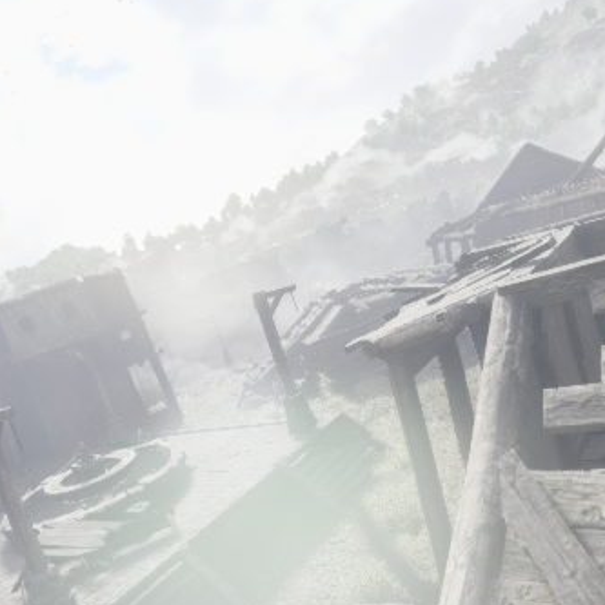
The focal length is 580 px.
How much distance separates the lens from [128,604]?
444 inches

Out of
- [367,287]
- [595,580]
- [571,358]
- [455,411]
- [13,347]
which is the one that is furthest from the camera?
[367,287]

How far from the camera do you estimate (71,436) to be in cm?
3179

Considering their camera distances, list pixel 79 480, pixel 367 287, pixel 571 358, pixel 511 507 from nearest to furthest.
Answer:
pixel 511 507
pixel 571 358
pixel 79 480
pixel 367 287

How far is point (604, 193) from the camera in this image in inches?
1209

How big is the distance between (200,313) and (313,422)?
52.1m

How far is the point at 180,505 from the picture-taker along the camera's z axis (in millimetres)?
15576

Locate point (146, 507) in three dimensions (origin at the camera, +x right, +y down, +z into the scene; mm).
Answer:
(-4248, 5571, 14809)

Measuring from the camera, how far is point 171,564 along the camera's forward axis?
12.4m

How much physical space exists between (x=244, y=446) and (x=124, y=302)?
672 inches

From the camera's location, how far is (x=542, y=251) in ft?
32.5

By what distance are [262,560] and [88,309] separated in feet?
66.4

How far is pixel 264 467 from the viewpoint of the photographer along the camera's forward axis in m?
16.7

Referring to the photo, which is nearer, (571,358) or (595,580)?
(595,580)

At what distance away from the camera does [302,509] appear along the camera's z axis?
16.2 meters

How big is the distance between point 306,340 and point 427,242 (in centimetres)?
1552

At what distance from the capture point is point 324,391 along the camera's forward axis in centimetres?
2943

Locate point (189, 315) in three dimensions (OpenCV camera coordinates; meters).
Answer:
(-13.65, 1.71, 67.63)

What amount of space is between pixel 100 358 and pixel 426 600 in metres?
25.7

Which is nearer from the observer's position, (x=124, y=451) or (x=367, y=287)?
(x=124, y=451)

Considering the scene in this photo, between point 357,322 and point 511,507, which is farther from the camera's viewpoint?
point 357,322

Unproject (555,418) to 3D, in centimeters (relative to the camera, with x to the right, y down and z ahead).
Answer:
(282, 138, 709)

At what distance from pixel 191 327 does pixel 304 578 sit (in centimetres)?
5535
